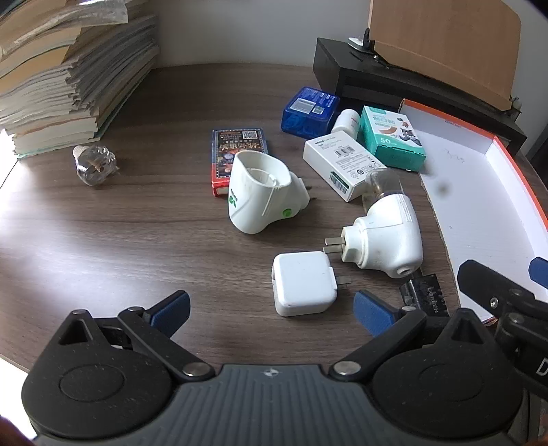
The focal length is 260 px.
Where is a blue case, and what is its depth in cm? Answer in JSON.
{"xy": [307, 116], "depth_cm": 28.1}
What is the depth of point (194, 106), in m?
0.337
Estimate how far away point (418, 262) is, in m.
0.173
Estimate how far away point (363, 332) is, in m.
0.177
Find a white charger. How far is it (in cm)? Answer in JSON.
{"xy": [305, 284], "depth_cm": 17.0}
